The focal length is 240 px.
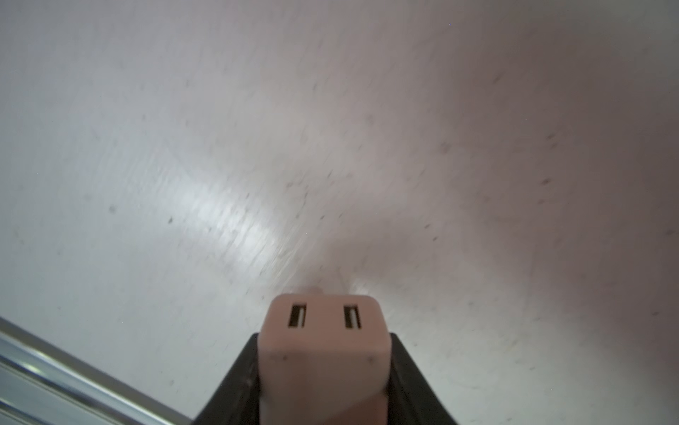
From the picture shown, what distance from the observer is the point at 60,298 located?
0.123 metres

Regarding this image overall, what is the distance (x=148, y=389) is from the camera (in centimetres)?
13.5

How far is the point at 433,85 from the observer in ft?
0.348

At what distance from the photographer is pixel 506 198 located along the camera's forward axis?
0.117m

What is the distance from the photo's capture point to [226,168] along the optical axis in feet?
0.365

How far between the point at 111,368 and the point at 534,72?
255mm

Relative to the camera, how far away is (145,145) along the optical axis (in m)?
0.109

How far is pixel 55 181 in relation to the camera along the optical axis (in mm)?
111

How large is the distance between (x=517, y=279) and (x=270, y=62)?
0.158 metres

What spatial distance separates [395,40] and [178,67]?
9.4cm

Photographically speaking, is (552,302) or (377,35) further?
(552,302)

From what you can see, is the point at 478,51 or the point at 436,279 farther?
the point at 436,279

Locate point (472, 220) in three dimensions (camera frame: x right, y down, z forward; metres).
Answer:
(0.071, 0.004, 0.119)

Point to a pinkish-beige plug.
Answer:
[323, 364]

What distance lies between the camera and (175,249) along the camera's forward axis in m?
0.119

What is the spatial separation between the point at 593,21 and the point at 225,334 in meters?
0.221

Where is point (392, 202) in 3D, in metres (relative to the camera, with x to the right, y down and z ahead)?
(0.031, -0.005, 0.116)
